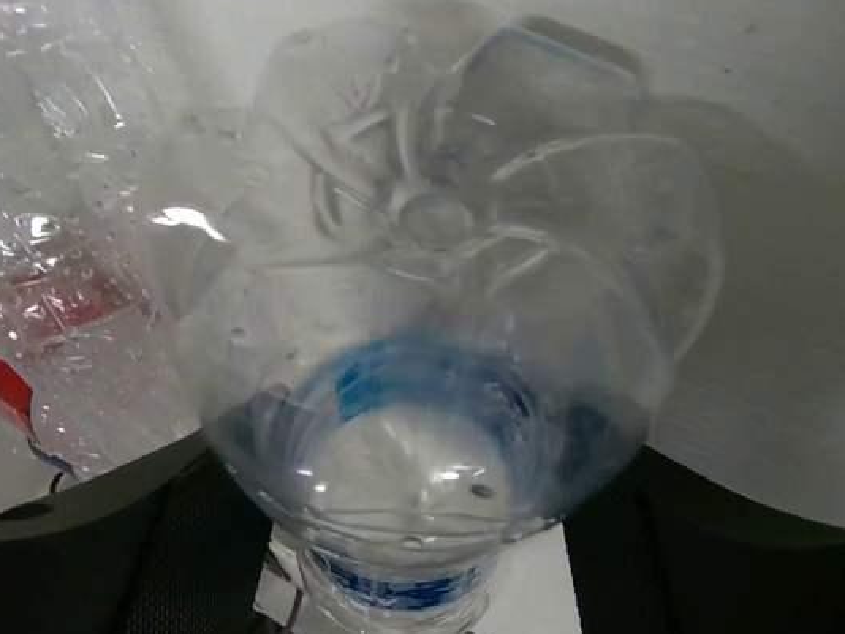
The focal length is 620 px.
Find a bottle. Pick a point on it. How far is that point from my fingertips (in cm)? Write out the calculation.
Where the fingertips would meet: pixel (420, 393), depth ~ 14.9 cm
Bottle: pixel (469, 220), depth ~ 11.3 cm
Forward = object depth - fingertip depth = 11.3 - 14.9 = -3.6 cm
Right of the fingertips ~ 1.0 cm
Down from the fingertips ~ -3.5 cm
Total distance = sqrt(forward**2 + right**2 + down**2) = sqrt((-3.6)**2 + 1.0**2 + (-3.5)**2) = 5.1 cm
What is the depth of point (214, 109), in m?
0.135
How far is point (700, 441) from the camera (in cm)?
12.8
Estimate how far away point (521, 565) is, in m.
0.238
